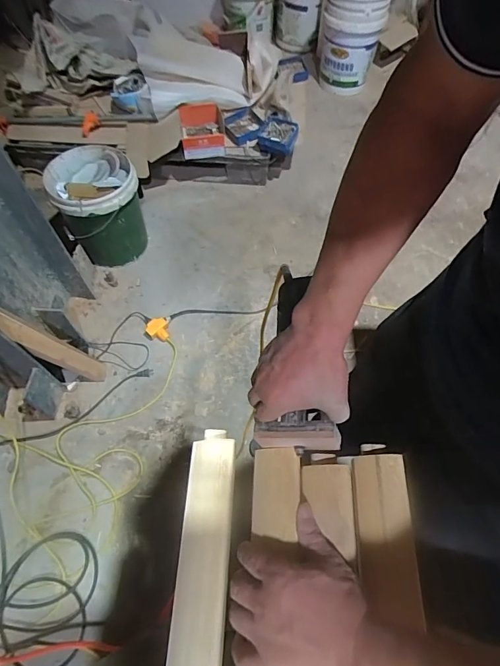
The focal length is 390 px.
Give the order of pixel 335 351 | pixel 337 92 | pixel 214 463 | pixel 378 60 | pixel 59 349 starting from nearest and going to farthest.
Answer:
pixel 335 351 → pixel 214 463 → pixel 59 349 → pixel 337 92 → pixel 378 60

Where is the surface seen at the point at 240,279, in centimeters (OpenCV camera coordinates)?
(-3.8, -21.1, 154.3)

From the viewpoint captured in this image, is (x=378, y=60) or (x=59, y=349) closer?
(x=59, y=349)

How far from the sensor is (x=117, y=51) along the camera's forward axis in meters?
1.863

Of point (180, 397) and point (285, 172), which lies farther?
point (285, 172)

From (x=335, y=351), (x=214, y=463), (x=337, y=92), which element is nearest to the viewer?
(x=335, y=351)

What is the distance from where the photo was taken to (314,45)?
2309 millimetres

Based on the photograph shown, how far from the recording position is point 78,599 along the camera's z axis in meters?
1.075

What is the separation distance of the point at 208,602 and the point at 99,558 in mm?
926

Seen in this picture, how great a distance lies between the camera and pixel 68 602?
1071 mm

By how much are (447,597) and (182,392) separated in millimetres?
931

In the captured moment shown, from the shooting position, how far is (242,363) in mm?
1397

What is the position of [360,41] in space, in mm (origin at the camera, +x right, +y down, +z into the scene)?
(549, -1451, 1952)

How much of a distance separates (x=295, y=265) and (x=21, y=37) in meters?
1.830

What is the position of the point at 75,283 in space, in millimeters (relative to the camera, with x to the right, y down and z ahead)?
(-617, -174, 1390)

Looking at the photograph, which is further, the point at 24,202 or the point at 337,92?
the point at 337,92

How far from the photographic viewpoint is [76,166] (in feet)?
4.581

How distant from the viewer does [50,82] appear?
1.653m

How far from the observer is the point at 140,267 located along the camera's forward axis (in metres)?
1.577

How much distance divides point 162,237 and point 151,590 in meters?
1.255

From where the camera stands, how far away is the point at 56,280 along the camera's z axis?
54.42 inches

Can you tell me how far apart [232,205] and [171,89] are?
0.534 metres

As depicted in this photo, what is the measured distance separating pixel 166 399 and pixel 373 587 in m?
1.046
